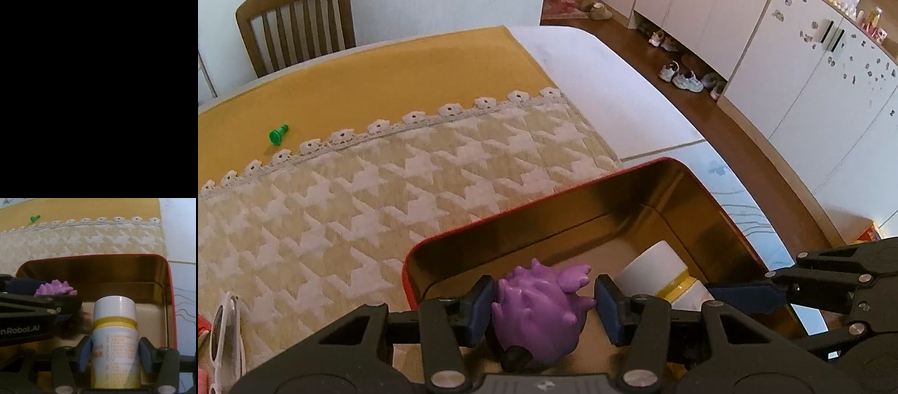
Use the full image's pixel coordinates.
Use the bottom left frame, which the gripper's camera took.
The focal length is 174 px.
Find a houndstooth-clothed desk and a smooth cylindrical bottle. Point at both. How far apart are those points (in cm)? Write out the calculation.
Houndstooth-clothed desk: at (96, 239), depth: about 29.0 cm
Smooth cylindrical bottle: at (115, 339), depth: about 12.4 cm
Offset across the image: about 13.9 cm
Depth offset = 29.0 - 12.4 = 16.6 cm
Straight-line distance = sqrt(offset across the image^2 + depth offset^2) = sqrt(13.9^2 + 16.6^2) = 21.7 cm
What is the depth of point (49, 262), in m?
0.195
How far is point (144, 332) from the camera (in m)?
0.199
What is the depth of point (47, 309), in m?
0.110
